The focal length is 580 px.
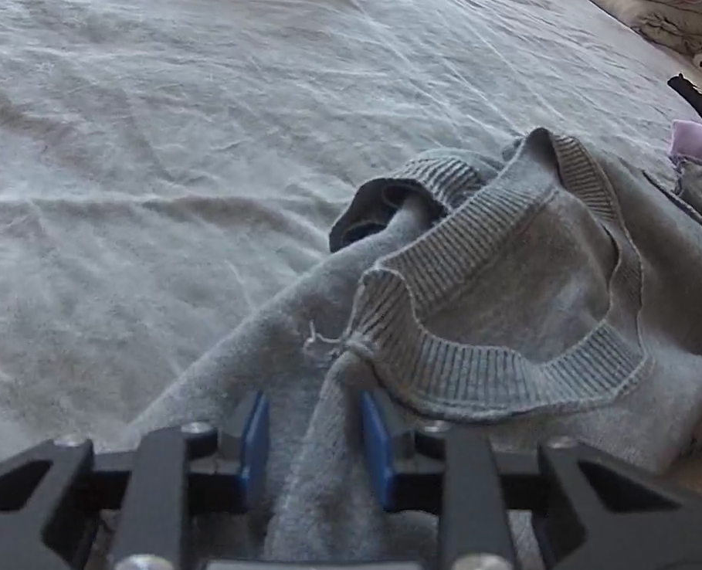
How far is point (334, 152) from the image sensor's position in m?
0.32

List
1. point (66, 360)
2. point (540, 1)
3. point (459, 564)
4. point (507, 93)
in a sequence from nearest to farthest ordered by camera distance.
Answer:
point (459, 564) → point (66, 360) → point (507, 93) → point (540, 1)

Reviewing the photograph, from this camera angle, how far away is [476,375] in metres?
0.17

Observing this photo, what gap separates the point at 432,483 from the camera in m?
0.10

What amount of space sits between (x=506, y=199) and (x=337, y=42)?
0.28 metres

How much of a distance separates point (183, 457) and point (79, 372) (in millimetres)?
96

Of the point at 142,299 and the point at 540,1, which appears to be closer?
the point at 142,299

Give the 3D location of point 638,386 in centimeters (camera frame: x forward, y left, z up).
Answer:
(18.5, -10.2, -3.6)

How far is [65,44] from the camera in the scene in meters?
0.31

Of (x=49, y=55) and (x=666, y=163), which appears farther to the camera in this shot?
(x=666, y=163)

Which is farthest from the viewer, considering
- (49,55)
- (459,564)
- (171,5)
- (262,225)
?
(171,5)

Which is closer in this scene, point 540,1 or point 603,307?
point 603,307

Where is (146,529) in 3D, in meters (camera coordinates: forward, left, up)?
(0.067, 0.026, -0.032)

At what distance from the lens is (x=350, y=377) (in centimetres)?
15.5

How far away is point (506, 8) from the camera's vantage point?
0.76m

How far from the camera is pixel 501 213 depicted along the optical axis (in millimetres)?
209

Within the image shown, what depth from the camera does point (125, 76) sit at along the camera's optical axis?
0.30 meters

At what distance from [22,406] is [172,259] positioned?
90 millimetres

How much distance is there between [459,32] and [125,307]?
1.696 ft

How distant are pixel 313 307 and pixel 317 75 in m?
0.26

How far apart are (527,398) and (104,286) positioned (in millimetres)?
149

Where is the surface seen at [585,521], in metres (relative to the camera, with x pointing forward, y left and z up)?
(0.068, -0.032, -0.032)

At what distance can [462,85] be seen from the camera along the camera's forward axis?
18.32 inches
